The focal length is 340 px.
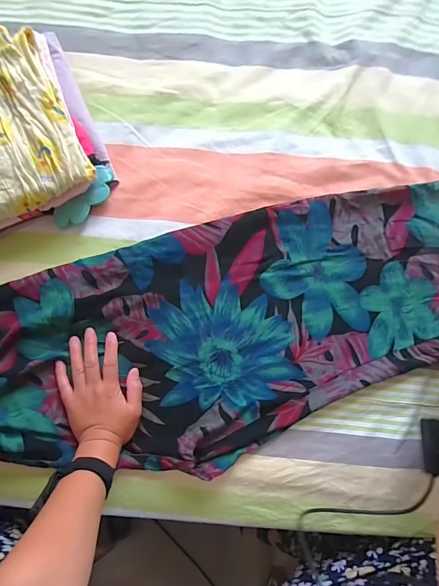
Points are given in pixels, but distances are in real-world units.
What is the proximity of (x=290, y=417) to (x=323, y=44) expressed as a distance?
550 mm

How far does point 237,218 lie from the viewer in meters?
0.53

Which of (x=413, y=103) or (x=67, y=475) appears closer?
(x=67, y=475)

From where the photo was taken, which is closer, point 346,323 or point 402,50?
point 346,323

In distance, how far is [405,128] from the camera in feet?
1.87

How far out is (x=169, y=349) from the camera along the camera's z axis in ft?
1.60

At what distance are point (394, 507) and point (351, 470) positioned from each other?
0.08m

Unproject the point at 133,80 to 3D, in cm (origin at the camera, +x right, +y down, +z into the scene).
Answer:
(-13.6, -31.3, 57.4)

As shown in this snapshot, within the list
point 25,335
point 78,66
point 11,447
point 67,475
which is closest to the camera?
point 67,475

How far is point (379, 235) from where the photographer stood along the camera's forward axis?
536 mm

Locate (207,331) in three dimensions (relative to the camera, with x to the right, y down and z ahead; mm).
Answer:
(-20, 61, 497)

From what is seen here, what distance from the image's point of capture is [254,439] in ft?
1.51

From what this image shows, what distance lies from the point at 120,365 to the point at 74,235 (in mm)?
206

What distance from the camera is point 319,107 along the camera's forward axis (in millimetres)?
574

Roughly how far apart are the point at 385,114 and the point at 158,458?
0.59 metres

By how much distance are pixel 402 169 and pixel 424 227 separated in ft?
0.31

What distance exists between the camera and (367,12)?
0.61 m

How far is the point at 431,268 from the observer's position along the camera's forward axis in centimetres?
53.2

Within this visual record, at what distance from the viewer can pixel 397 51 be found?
0.60m

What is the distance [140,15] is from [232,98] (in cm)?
19.5

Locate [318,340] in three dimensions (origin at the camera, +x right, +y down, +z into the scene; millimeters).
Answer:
(140, 75, 508)

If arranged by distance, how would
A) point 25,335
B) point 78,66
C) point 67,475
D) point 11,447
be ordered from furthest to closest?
point 78,66
point 25,335
point 11,447
point 67,475
